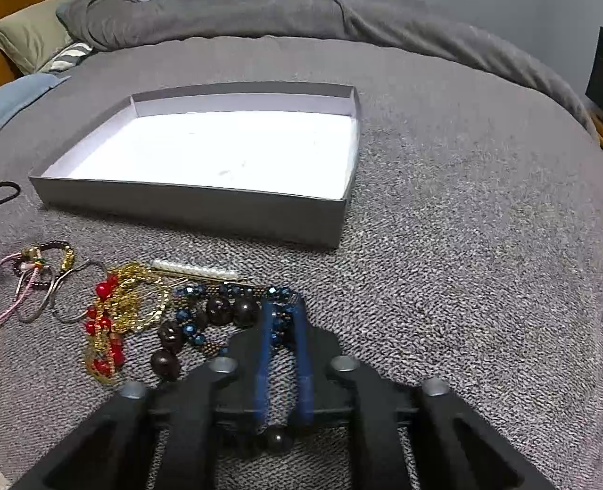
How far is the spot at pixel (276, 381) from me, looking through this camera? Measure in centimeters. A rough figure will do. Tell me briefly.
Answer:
Looks like 12 centimetres.
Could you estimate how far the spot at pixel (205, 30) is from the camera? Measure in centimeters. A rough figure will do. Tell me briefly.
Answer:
Around 62 centimetres.
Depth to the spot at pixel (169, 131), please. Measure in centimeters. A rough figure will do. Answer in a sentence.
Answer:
I'd say 28 centimetres.
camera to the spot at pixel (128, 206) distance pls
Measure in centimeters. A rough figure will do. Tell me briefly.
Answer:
Maybe 18 centimetres.
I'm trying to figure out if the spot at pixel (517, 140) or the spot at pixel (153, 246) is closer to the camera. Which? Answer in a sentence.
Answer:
The nearer one is the spot at pixel (153, 246).
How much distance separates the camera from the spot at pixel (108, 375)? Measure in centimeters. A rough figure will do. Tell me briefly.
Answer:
Around 11 centimetres.
